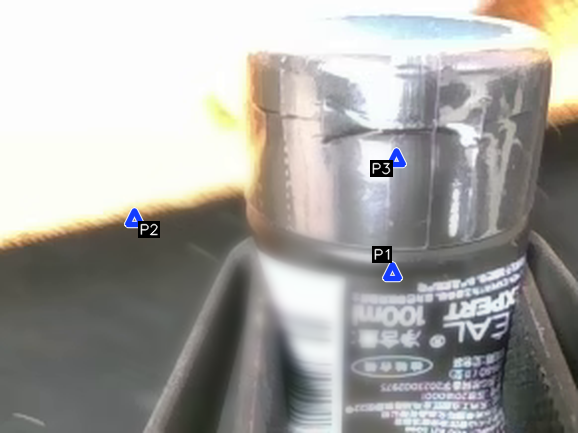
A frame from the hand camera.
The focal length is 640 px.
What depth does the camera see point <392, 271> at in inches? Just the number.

3.5

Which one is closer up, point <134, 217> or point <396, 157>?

point <396, 157>

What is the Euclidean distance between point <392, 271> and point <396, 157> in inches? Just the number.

0.6

